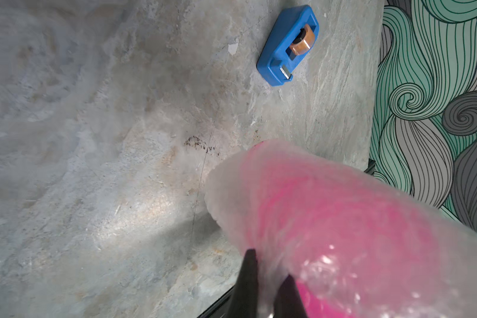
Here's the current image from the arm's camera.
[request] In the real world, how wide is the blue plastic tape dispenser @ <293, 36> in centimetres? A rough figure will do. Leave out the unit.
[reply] 6
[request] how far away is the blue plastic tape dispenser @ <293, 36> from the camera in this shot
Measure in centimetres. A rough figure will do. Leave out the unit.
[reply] 31
